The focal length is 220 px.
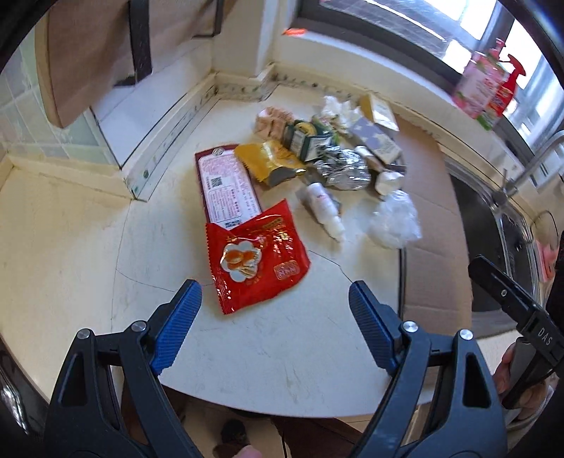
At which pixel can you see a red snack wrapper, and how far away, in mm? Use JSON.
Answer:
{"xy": [256, 258], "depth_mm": 195}

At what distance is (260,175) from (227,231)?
0.250 feet

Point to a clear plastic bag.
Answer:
(394, 221)

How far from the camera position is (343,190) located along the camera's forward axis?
281 mm

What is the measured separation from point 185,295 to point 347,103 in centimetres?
37.3

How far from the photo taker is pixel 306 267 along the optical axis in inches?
8.35

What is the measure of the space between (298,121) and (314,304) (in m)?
0.226

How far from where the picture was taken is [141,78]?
135 millimetres

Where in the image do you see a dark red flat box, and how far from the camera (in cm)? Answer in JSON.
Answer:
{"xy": [225, 186], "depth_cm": 22.9}

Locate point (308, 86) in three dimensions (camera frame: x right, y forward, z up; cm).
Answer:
(6.7, 40.5, 29.6)

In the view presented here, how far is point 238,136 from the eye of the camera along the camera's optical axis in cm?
29.5

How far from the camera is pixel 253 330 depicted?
188mm

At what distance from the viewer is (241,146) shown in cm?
24.3

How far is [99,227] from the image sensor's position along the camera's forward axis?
0.205 metres

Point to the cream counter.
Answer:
(71, 246)

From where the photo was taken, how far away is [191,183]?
0.251 m

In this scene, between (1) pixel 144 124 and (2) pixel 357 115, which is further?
(2) pixel 357 115

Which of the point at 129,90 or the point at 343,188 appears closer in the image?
the point at 129,90

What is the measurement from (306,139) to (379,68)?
12.48 inches

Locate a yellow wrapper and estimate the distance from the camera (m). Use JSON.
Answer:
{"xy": [270, 162], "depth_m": 0.234}

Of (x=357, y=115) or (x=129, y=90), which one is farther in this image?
(x=357, y=115)

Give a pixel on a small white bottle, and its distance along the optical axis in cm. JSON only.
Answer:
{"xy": [323, 205], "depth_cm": 23.8}

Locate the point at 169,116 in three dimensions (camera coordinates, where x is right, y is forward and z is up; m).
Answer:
(-0.151, 0.255, 0.150)
